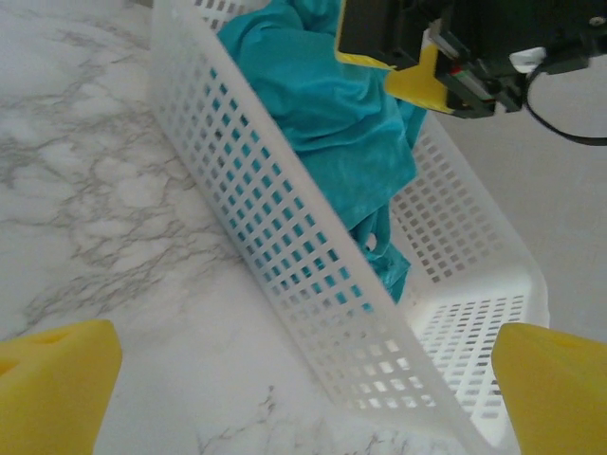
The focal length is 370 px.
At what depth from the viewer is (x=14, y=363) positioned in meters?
0.071

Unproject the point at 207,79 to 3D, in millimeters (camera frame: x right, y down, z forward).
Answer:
(-51, -79, 200)

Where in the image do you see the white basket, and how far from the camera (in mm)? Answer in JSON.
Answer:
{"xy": [285, 256], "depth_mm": 216}

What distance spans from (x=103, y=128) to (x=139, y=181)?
44 millimetres

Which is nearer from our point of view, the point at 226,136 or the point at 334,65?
the point at 226,136

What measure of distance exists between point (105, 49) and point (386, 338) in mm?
284

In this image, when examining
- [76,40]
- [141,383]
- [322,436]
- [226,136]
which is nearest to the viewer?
[141,383]

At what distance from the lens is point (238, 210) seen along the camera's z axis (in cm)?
23.5

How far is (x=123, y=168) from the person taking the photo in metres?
0.238

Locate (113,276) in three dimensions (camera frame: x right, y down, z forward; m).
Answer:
(-0.103, 0.027, 0.200)

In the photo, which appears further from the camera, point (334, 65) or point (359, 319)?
point (334, 65)

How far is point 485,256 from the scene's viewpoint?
0.374 m

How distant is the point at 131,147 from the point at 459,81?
21.1cm

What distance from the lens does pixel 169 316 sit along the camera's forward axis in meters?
0.210

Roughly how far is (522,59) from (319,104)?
149 mm

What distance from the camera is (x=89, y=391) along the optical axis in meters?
0.084

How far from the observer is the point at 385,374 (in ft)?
0.624

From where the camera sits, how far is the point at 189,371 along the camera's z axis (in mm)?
202

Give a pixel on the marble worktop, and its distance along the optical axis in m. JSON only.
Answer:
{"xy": [113, 190], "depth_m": 0.226}
